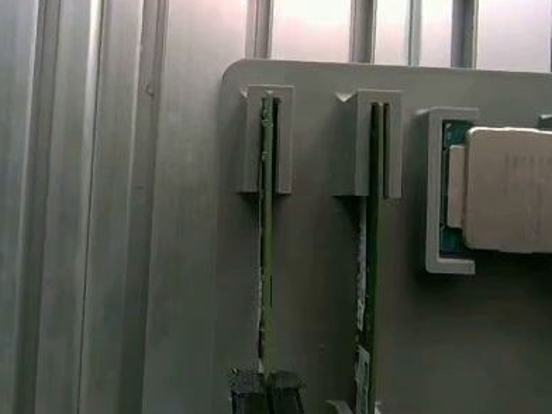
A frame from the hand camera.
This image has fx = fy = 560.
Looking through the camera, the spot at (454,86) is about 210 mm away.
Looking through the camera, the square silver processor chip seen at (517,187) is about 197 mm away.
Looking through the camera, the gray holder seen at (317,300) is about 205 mm away.
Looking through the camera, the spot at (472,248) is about 198 mm away.
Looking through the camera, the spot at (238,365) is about 204 mm away.
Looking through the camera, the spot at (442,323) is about 209 mm away.
